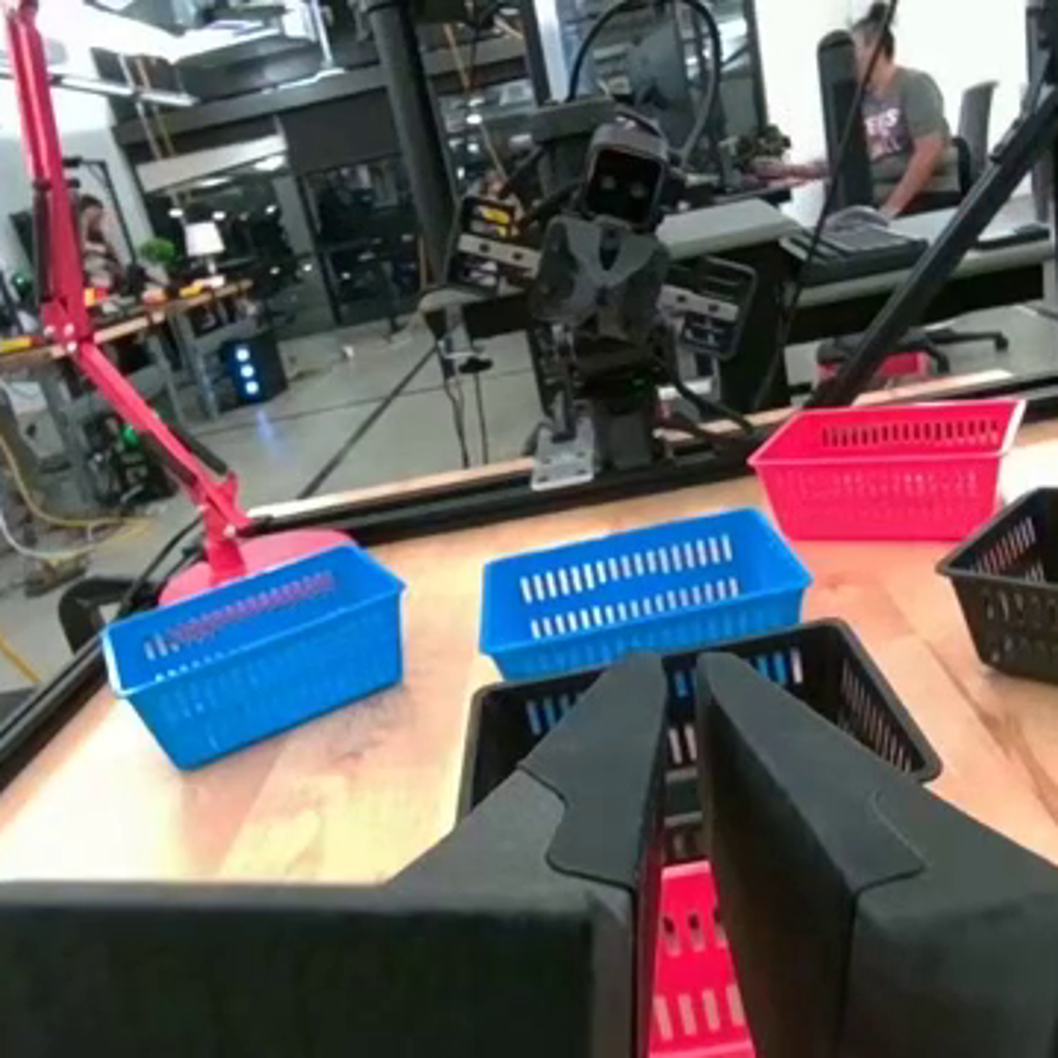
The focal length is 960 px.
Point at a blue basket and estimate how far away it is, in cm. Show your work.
Location: (274, 648)
Opposite edges: (132, 703), (398, 609)
Span in the image = sqrt((398 - 132)^2 + (703 - 609)^2) = 282 px
True span ≈ 13.7 cm
Depth = focal length * true span / span in the image = 960 * 13.7 / 282 = 46.6 cm
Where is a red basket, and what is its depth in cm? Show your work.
Location: (877, 471)
Opposite edges: (763, 479), (998, 469)
Span in the image = sqrt((998 - 763)^2 + (479 - 469)^2) = 235 px
True span ≈ 13.6 cm
Depth = focal length * true span / span in the image = 960 * 13.6 / 235 = 55.6 cm
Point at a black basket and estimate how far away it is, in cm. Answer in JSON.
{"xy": [809, 656], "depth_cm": 38.7}
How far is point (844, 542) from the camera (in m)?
0.592
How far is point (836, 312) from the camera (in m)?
1.097
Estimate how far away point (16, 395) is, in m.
4.540
